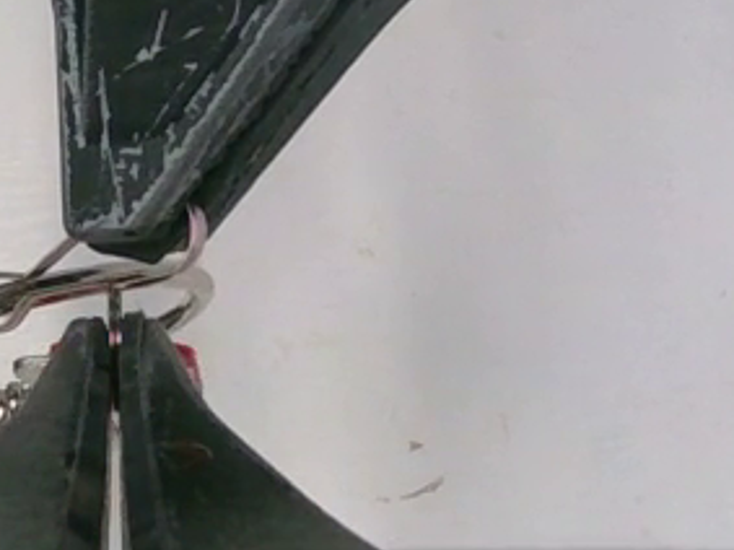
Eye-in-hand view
Input: is the surface at column 1, row 239 closer than 40 inches to the camera
(Y/N)
Output: Y.
Input: Work out whether the surface at column 239, row 403 or the surface at column 517, row 35 is the more distant one. Answer in a sentence.
Output: Between the surface at column 239, row 403 and the surface at column 517, row 35, the more distant from the lens is the surface at column 517, row 35.
Input: depth from camera for the surface at column 488, row 131
Answer in a sentence.
Output: Along the camera's viewing axis, the surface at column 488, row 131 is 19.3 inches out.
Input: From this vantage point, how far off is the surface at column 639, row 354? Answer in a sentence.
Output: The image puts the surface at column 639, row 354 at a depth of 18.7 inches.
Input: What's the depth to the surface at column 79, row 351? Answer in a sentence.
Output: The surface at column 79, row 351 lies at roughly 4.9 inches from the camera.
Input: Quick check: how far is the surface at column 618, row 465 from the surface at column 1, row 239? Answer in a sentence.
Output: Between the surface at column 618, row 465 and the surface at column 1, row 239, the distance is 9.9 inches.
Input: What's the camera's distance to the surface at column 618, row 465? Answer in a sentence.
Output: Looking through the camera, the surface at column 618, row 465 is about 18.0 inches away.
